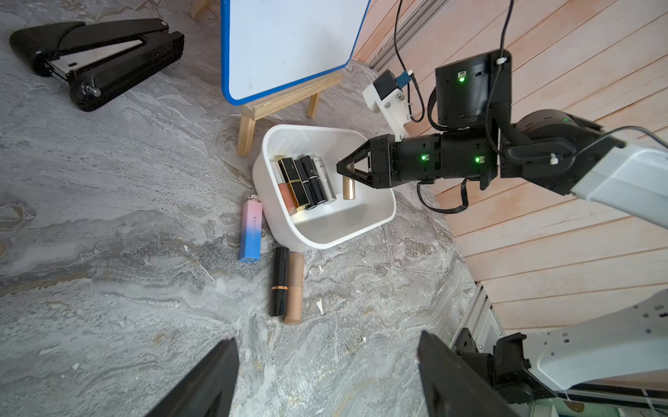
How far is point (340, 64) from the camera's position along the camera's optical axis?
0.401m

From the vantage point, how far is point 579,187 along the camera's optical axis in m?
0.220

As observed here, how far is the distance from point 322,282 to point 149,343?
0.662ft

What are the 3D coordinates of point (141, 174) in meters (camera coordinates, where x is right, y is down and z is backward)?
(-0.193, -0.038, -0.242)

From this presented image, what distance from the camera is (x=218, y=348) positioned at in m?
0.085

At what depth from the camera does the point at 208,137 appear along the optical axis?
0.993ft

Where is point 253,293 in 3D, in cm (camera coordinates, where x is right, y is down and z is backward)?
(-8.7, 8.8, -27.4)

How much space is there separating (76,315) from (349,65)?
68.5 centimetres

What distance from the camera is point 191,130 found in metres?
0.292

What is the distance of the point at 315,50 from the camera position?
31.2cm

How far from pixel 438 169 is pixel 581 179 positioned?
0.403 ft

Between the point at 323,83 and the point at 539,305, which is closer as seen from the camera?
the point at 323,83

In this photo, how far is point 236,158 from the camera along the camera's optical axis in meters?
0.319

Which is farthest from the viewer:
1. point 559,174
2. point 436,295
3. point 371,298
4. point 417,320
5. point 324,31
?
point 436,295

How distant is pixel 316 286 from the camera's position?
1.086 ft

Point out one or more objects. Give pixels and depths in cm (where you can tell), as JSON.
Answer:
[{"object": "tub", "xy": [362, 226]}, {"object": "tan lipstick", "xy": [349, 188], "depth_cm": 36.5}]

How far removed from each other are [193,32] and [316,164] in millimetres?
254

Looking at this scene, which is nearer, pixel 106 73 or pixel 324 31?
pixel 106 73
